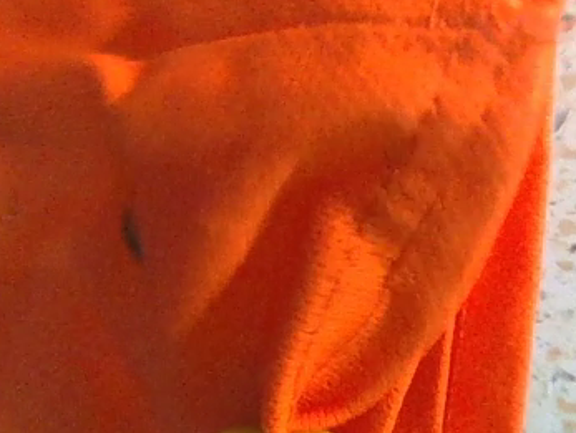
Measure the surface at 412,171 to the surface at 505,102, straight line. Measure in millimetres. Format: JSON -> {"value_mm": 17}
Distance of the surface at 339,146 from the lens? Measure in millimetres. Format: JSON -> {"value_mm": 99}
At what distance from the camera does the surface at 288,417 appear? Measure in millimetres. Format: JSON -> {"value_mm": 92}
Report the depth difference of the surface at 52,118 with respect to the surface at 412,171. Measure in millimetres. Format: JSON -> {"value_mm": 30}
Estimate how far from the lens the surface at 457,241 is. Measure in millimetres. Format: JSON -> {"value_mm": 97}
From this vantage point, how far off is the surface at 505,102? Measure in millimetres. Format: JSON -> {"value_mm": 97}
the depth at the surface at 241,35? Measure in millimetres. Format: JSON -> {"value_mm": 109}
